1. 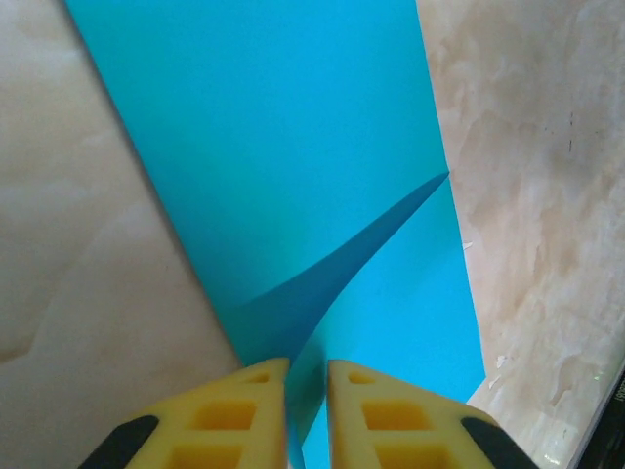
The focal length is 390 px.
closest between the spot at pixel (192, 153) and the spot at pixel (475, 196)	The spot at pixel (192, 153)
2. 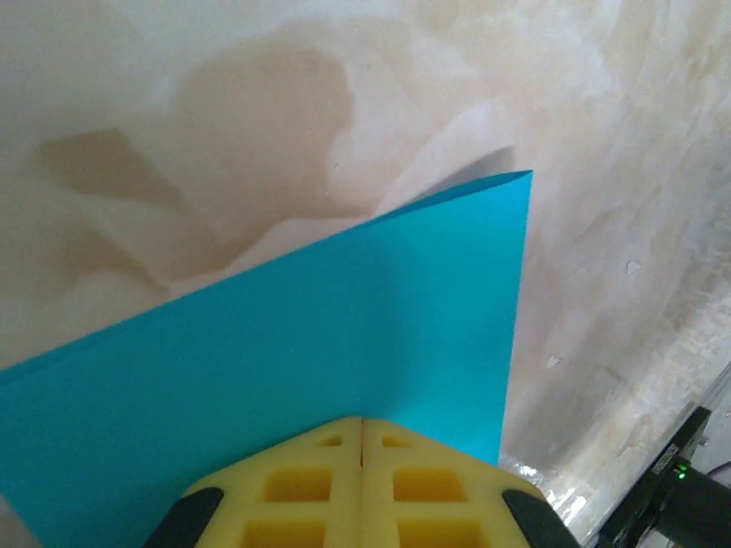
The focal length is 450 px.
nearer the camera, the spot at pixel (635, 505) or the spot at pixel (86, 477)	The spot at pixel (86, 477)
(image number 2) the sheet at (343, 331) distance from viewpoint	79 mm
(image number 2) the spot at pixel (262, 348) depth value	70 mm
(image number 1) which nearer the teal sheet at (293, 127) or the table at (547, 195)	The teal sheet
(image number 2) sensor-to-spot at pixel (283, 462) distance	72 mm
